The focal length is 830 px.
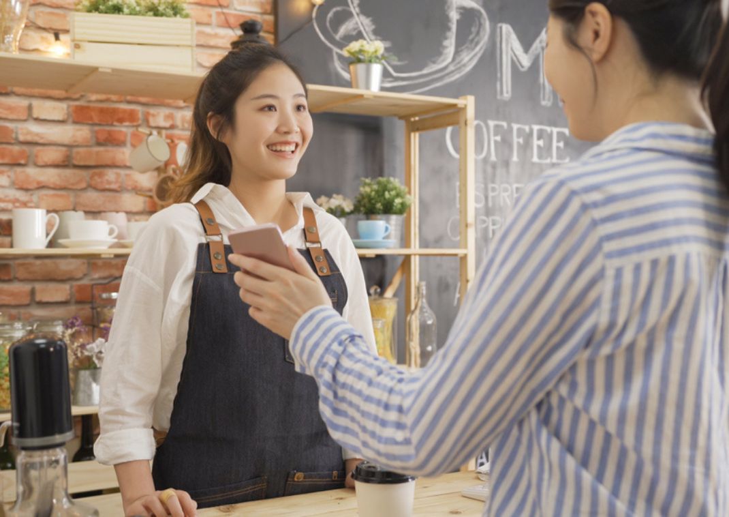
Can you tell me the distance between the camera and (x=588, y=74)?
2.92 ft

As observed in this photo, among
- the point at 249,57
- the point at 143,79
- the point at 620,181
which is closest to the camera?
the point at 620,181

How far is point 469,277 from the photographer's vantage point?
3293 millimetres

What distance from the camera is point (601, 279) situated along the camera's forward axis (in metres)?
0.78

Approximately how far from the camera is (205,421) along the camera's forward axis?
70.8 inches

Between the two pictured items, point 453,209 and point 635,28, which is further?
point 453,209

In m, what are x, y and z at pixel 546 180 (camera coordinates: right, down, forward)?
(0.18, -0.08, 0.81)

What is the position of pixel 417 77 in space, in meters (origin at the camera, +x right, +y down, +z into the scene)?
(0.23, -0.78, 3.59)

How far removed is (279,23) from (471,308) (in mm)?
2650

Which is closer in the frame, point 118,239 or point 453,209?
point 118,239

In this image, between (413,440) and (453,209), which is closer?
(413,440)

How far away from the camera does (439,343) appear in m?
3.62

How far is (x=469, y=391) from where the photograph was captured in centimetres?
81

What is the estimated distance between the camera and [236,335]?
1834 mm

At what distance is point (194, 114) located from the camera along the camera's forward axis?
84.0 inches

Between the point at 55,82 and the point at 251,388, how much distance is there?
1.47 m

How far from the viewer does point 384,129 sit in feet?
11.5

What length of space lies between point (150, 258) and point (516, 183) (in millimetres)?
2392

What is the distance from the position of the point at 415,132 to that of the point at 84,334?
157cm

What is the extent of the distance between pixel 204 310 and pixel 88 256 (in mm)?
1158

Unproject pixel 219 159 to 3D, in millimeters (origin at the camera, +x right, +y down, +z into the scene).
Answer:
(-365, -247, 2088)

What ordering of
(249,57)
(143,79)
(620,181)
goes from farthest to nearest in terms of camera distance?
(143,79) → (249,57) → (620,181)

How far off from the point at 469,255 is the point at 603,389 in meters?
2.49
